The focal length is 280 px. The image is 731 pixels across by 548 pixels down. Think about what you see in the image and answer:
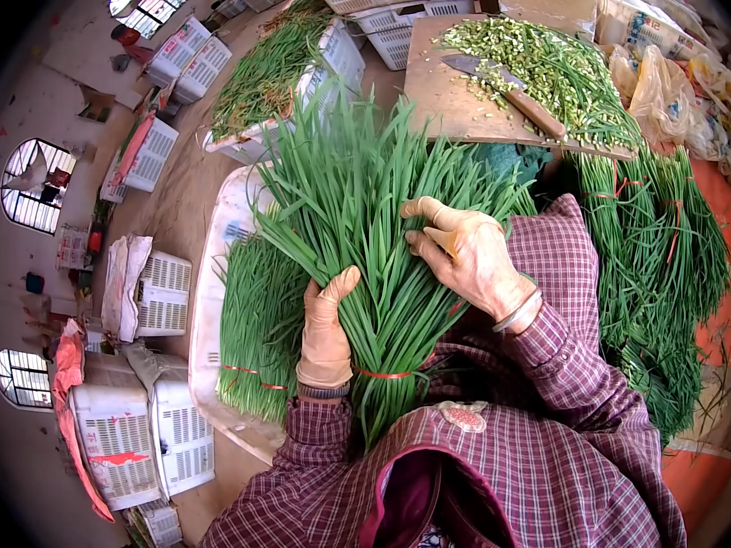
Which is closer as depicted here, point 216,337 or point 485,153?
point 485,153

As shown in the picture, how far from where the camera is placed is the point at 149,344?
3.588 feet

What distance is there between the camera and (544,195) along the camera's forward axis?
575 mm

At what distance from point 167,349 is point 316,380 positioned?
1361mm

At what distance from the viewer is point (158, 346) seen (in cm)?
113.0

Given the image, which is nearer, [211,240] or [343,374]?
[343,374]

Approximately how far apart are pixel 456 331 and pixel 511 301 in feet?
0.715

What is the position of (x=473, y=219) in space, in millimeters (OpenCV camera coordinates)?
(96, -49, 235)

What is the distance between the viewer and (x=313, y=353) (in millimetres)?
299

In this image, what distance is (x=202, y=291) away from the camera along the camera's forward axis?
0.669 m

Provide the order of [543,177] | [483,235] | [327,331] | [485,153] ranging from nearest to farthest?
1. [483,235]
2. [327,331]
3. [485,153]
4. [543,177]

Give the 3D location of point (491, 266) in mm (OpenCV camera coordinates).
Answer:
(110, -6, 230)

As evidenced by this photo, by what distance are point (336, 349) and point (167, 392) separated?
97.0 cm

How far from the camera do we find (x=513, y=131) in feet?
1.178

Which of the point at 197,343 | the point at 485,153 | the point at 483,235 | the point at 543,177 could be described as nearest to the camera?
the point at 483,235

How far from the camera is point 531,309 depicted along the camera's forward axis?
22.3 centimetres

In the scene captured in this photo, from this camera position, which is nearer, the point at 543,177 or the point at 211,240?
the point at 543,177

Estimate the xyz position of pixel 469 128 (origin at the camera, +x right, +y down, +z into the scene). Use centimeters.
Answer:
(16.5, -23.6, 38.8)

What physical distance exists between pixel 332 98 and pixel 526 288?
2.903 feet

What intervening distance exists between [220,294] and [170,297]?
27.13 inches

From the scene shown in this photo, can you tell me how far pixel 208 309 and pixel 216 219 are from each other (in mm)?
248

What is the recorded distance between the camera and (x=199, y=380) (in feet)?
2.064

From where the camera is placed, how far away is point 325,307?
0.298m
